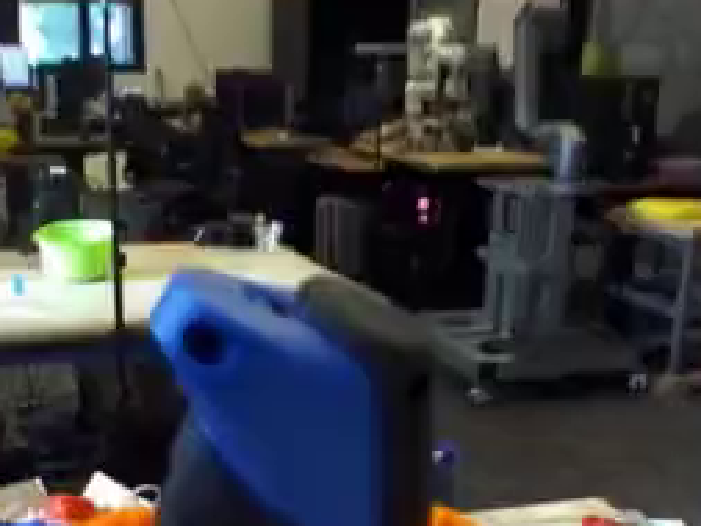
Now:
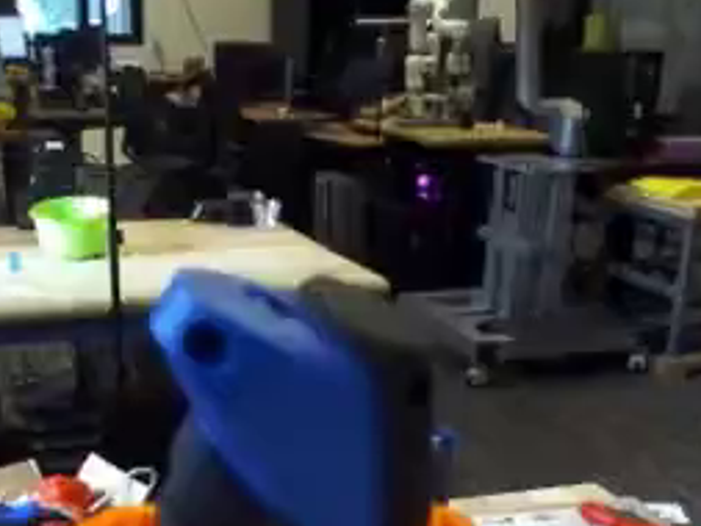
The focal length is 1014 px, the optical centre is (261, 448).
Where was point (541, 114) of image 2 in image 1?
[539, 138]
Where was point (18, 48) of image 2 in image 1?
[21, 76]
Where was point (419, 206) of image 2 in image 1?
[419, 228]
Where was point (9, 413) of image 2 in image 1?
[13, 435]
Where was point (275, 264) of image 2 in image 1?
[275, 277]
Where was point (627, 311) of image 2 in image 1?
[627, 331]
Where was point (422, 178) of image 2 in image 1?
[422, 201]
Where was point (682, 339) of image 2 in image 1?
[683, 358]
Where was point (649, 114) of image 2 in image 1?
[647, 138]
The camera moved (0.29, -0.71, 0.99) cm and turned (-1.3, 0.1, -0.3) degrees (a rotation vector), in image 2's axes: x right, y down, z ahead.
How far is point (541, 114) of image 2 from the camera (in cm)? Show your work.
Same point in image 1: (539, 138)
Lens distortion: small
Without the rotation = (539, 138) rotated by (1.3, -0.1, 0.3) degrees = (541, 114)
Shift in x = 541 - 541 = 0 px, too small to triangulate
Depth ≈ 430.2 cm
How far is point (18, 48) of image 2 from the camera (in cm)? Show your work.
Same point in image 1: (21, 76)
Lens distortion: small
Without the rotation = (21, 76) rotated by (1.3, -0.1, 0.3) degrees = (19, 48)
Shift in x = 19 - 18 = 1 px, too small to triangulate
Depth ≈ 471.3 cm
